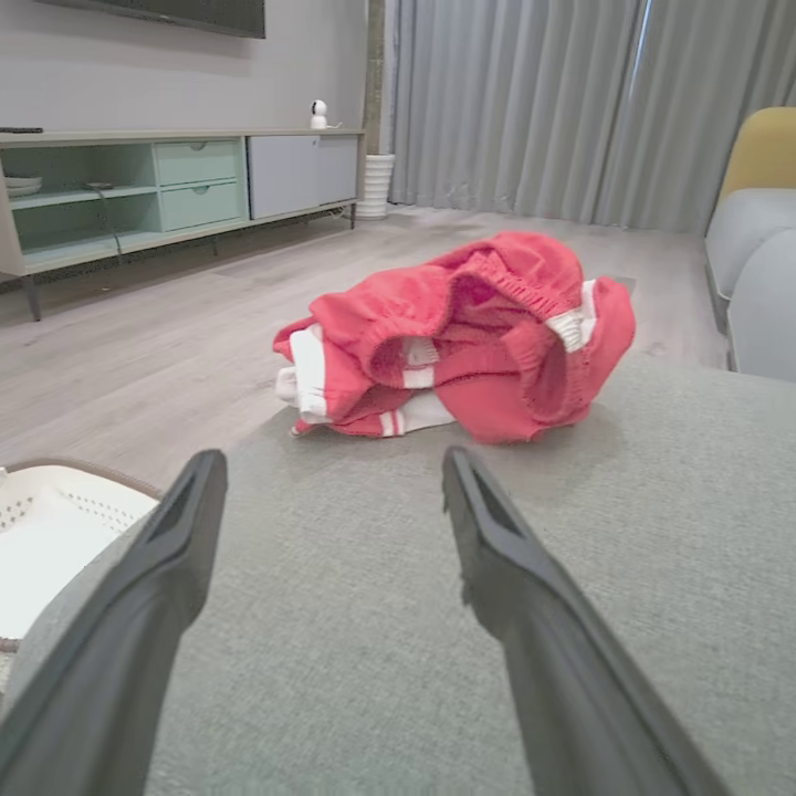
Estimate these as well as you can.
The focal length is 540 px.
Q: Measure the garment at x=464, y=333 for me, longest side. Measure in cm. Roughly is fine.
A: The actual length of the garment at x=464, y=333 is close to 21 cm.
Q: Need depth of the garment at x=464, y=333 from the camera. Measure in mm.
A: The garment at x=464, y=333 sits 326 mm from the camera.
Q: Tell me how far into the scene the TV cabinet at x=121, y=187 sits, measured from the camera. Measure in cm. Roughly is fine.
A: In camera coordinates, the TV cabinet at x=121, y=187 has a depth of 178 cm.
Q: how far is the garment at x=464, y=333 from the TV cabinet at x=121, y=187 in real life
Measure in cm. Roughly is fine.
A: The actual distance between the TV cabinet at x=121, y=187 and the garment at x=464, y=333 is close to 181 cm.
